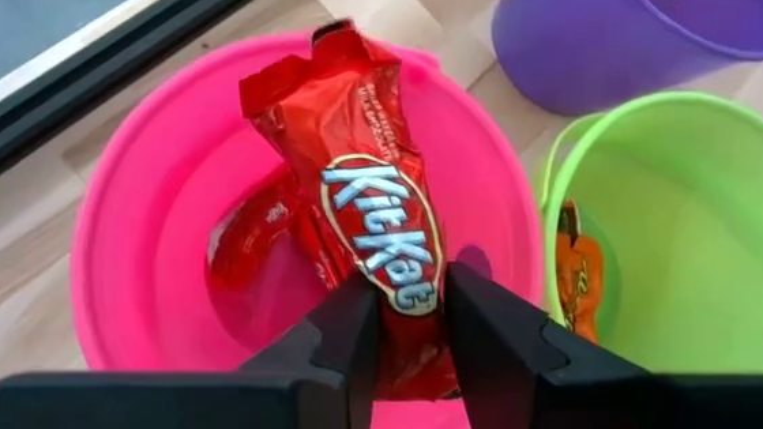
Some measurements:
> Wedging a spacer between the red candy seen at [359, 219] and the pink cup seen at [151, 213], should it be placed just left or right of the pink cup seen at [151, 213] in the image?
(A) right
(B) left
A
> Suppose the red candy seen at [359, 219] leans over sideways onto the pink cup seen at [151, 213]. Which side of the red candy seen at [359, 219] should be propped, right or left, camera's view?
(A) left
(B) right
A
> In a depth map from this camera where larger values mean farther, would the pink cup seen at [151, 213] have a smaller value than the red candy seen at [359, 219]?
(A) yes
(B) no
B
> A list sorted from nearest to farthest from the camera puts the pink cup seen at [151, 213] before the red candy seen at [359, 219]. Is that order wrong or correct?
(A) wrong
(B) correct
A
